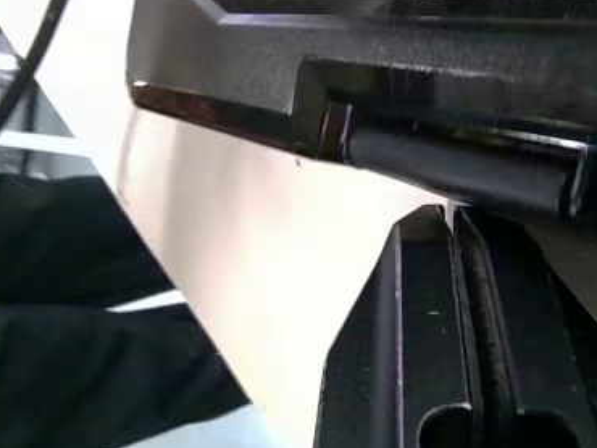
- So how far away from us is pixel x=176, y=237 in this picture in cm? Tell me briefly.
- Approximately 17.5 cm.
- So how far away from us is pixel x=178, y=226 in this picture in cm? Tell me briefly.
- Approximately 17.4 cm.
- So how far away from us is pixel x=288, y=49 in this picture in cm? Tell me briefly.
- Approximately 9.1 cm.
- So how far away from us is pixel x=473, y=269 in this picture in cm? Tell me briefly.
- Approximately 7.1 cm.
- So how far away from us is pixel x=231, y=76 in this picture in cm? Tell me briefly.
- Approximately 10.3 cm.
